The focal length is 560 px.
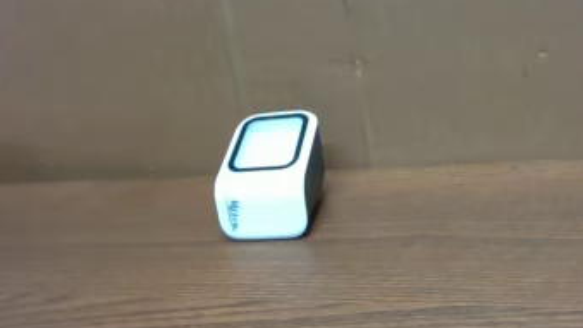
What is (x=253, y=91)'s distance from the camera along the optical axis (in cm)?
67.9

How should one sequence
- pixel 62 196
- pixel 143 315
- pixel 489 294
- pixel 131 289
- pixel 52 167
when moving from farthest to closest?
pixel 52 167 > pixel 62 196 > pixel 131 289 > pixel 143 315 > pixel 489 294

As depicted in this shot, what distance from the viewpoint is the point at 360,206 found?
57.2cm

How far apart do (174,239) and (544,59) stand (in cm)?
42.2

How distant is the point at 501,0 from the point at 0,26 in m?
0.630

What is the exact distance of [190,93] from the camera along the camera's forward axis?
711mm

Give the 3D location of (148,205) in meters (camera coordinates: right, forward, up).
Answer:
(-0.168, 0.687, -0.050)

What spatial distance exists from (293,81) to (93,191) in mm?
315

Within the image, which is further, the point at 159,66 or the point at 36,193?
the point at 36,193

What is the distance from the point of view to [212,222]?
606mm

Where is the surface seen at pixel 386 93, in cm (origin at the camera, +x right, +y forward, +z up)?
(10.7, 62.3, 7.9)

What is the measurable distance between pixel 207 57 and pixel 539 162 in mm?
401

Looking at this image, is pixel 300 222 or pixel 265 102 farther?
pixel 265 102

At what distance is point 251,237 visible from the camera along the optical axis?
0.550m

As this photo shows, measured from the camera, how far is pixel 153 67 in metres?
0.716

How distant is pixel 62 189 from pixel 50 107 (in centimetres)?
11.3

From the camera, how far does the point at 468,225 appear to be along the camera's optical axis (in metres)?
0.495

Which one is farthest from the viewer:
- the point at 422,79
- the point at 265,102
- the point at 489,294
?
the point at 265,102

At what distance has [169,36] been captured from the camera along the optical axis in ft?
2.270

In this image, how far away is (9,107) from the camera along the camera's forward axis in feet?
2.712

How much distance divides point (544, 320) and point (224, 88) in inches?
18.17

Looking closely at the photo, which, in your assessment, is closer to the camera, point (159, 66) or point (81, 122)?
point (159, 66)

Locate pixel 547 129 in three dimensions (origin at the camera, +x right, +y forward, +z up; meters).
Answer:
(0.275, 0.575, 0.037)
